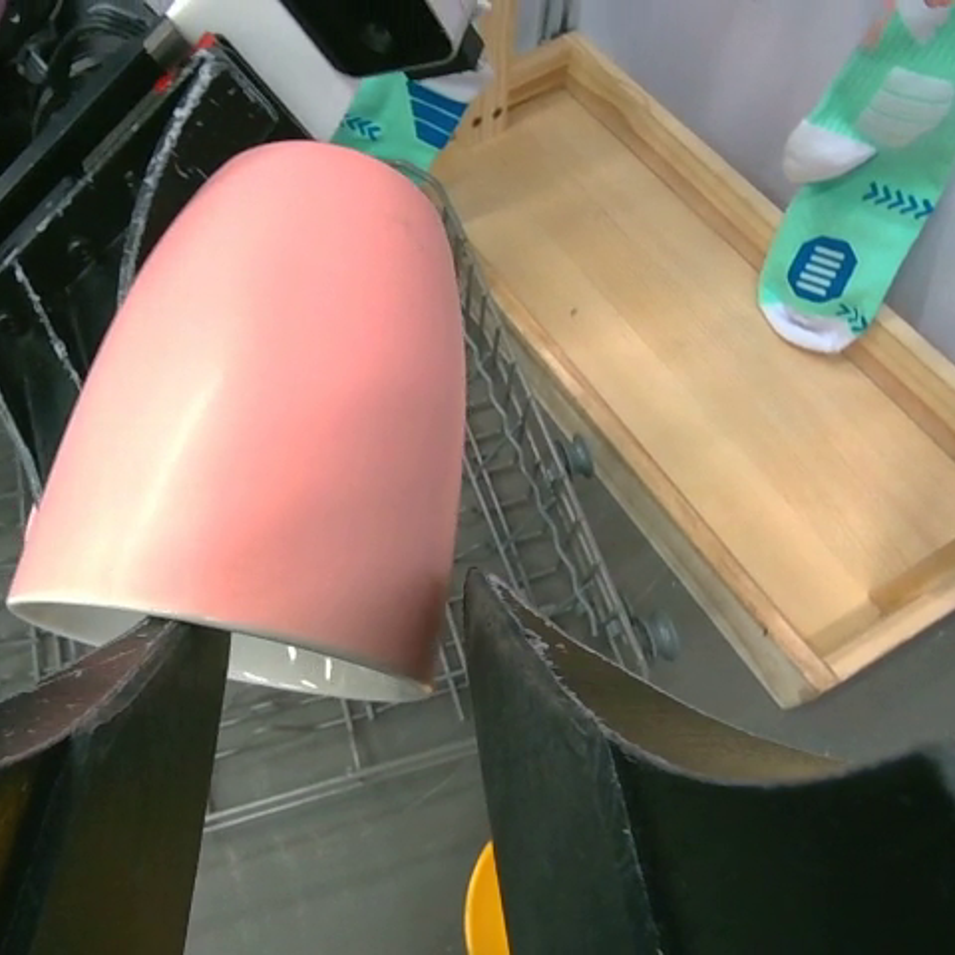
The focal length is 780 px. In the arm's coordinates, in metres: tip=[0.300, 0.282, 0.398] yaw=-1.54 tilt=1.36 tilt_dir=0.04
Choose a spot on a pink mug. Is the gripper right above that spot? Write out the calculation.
Pink mug: pixel (253, 482)
Going straight down, the gripper lands at: (346, 589)
Error right in the image ≈ -0.013 m
Error up in the image ≈ 0.005 m
Image right, in the arm's axes = (cos(yaw), sin(yaw)) = (cos(-1.54), sin(-1.54)) = (0.031, -1.000)
Image up, in the arm's axes = (-sin(yaw), cos(yaw)) = (1.000, 0.031)
Move = error right * image right + error up * image up = -0.013 * (0.031, -1.000) + 0.005 * (1.000, 0.031) = (0.005, 0.013) m
Target = tip + move = (0.300, 0.282) + (0.005, 0.013) = (0.305, 0.295) m
Distance to move = sqrt(0.005^2 + 0.013^2) = 0.014 m
Lined up (within 0.02 m)? 0.014 < 0.02, so yes
